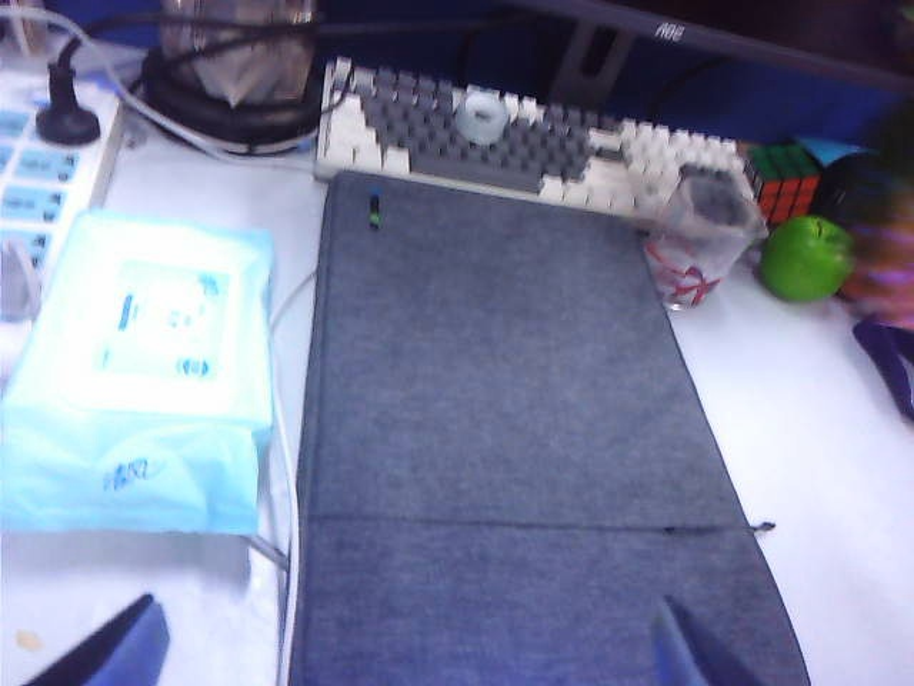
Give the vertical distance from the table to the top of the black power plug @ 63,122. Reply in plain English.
The top of the black power plug @ 63,122 is 7.3cm above the table.
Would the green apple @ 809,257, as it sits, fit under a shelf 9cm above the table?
Yes
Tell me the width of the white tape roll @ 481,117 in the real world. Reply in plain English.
A gripper closing on the white tape roll @ 481,117 needs an opening of about 4.5cm.
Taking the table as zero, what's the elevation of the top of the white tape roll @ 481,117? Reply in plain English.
Measured up from the table, the highest point of the white tape roll @ 481,117 is at 6.4cm.
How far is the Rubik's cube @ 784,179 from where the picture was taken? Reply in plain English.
The camera sees the Rubik's cube @ 784,179 at a depth of 66.7cm.
